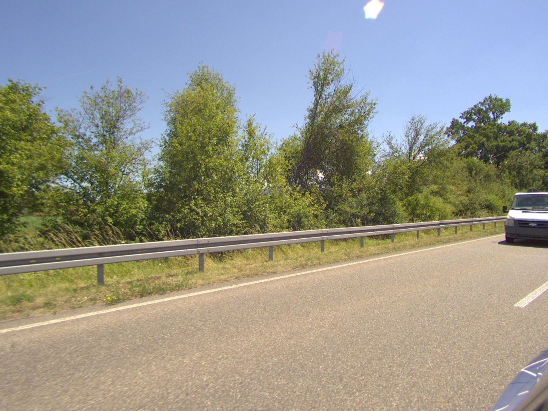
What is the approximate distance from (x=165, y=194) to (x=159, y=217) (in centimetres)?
73

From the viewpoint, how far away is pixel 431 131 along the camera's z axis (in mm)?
25555

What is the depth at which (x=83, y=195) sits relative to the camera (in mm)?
9865

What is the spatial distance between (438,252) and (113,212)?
965 cm

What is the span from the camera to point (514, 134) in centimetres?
4684

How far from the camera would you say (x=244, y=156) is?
13795mm

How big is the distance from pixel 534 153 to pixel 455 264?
44028 millimetres

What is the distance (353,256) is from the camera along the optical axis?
9.35 meters

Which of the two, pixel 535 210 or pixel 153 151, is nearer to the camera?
pixel 153 151

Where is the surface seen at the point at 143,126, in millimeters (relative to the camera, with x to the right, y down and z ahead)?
(-4298, -2504, 10985)

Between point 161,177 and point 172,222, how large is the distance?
1.58 m

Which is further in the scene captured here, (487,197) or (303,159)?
(487,197)

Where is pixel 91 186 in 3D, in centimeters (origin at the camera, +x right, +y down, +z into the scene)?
(-498, -51, 906)

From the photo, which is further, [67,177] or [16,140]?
[16,140]

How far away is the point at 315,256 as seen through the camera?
29.3 ft

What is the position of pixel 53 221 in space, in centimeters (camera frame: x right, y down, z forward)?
(-583, 41, 875)

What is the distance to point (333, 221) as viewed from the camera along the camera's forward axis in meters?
16.5

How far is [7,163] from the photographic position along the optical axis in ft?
34.9

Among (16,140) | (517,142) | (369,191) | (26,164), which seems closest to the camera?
(26,164)

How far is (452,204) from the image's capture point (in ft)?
69.2

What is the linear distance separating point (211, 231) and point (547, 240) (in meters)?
12.9

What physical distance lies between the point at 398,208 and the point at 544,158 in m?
37.0

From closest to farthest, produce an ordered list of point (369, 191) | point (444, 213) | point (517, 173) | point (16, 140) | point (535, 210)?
point (16, 140) < point (535, 210) < point (369, 191) < point (444, 213) < point (517, 173)
